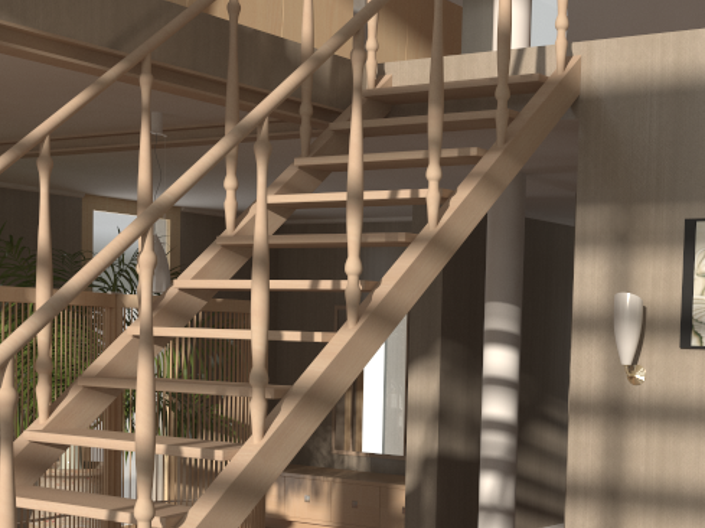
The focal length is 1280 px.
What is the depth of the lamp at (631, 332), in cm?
492.0
